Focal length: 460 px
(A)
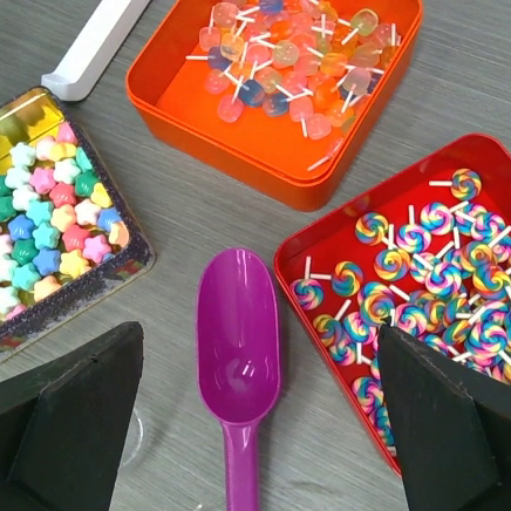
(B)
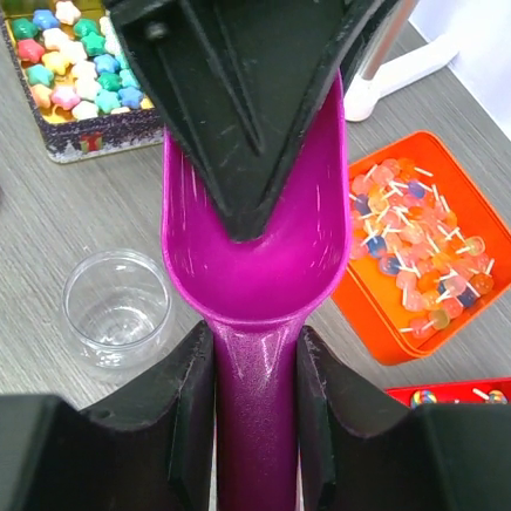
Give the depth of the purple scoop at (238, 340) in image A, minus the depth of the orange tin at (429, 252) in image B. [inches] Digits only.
-5.9

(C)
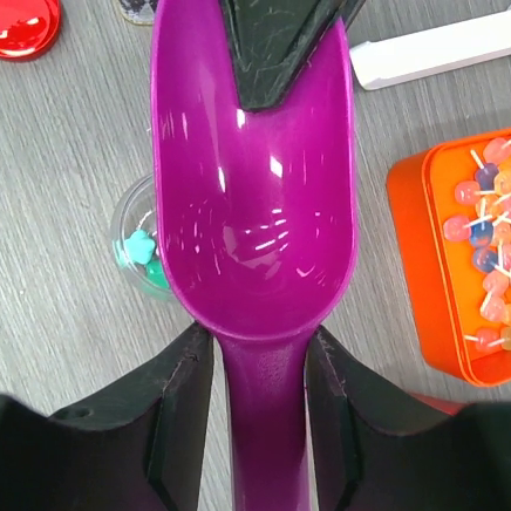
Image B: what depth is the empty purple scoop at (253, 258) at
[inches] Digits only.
6.1

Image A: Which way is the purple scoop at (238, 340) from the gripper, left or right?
left

